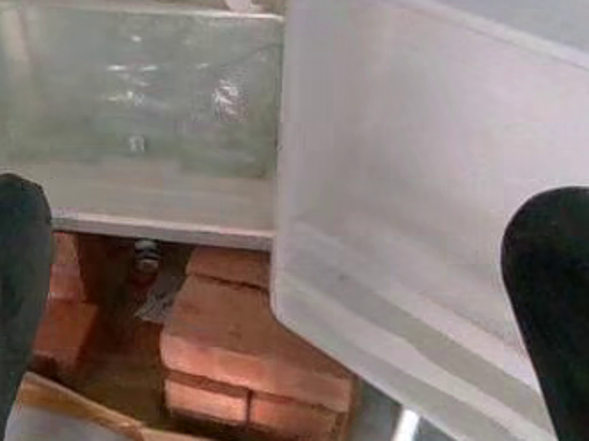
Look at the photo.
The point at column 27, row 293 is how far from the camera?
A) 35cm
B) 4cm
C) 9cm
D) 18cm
C) 9cm
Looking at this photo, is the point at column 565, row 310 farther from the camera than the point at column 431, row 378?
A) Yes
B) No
B) No
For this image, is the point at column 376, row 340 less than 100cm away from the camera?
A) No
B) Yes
B) Yes
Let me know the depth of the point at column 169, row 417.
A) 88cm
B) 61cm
A) 88cm
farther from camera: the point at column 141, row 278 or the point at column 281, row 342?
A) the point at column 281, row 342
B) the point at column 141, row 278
B) the point at column 141, row 278
